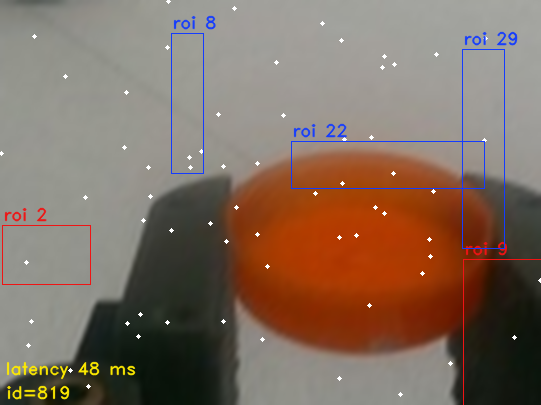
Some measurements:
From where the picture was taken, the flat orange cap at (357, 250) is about 97 millimetres away.
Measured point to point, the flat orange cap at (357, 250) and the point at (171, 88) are 135 millimetres apart.
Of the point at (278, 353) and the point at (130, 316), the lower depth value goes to the point at (130, 316).
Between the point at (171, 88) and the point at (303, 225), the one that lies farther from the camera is the point at (171, 88).
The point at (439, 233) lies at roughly 98 millimetres from the camera.
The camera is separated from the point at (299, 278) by 92 millimetres.
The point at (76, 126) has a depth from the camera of 211 millimetres.
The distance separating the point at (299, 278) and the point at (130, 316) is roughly 22 millimetres.
